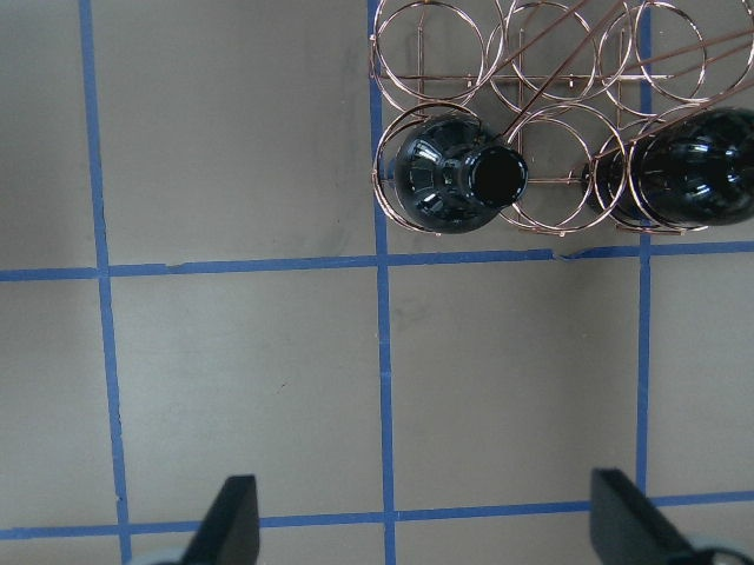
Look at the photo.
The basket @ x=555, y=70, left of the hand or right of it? right
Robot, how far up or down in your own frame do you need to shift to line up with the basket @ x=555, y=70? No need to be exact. up 21 cm
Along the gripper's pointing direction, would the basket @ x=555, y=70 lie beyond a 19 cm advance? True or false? true
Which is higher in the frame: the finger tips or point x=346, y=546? the finger tips
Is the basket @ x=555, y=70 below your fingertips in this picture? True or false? false
